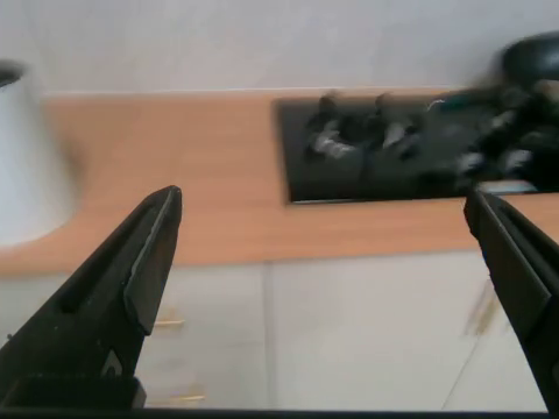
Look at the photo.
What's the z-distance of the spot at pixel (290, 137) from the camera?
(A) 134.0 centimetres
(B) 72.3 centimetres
B
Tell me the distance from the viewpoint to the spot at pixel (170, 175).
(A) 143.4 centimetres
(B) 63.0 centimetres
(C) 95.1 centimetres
B
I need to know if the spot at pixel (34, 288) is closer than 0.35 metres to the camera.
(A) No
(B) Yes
A
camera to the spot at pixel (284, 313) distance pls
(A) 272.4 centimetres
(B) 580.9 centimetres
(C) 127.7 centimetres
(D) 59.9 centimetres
D
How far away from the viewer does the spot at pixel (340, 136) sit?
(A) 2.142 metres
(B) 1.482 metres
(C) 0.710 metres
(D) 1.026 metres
C
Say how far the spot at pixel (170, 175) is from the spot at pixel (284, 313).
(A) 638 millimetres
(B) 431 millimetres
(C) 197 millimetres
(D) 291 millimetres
D
